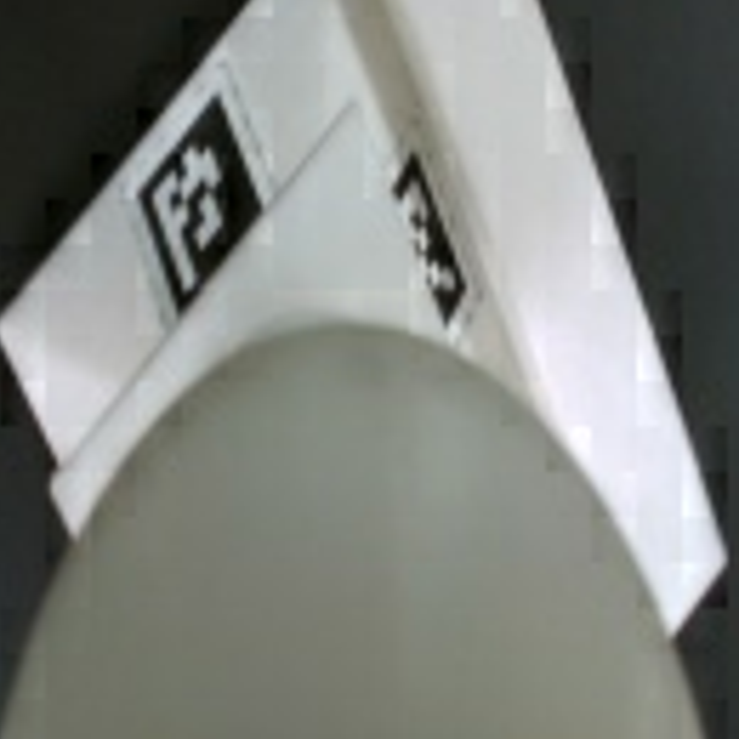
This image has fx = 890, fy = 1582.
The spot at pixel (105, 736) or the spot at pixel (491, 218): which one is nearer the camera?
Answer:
The spot at pixel (105, 736) is in front.
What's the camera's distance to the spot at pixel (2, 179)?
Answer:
The depth is 7.3 inches.
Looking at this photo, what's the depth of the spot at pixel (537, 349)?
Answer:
The depth is 6.9 inches.
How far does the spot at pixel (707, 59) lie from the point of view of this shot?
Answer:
I'd say 8.1 inches.
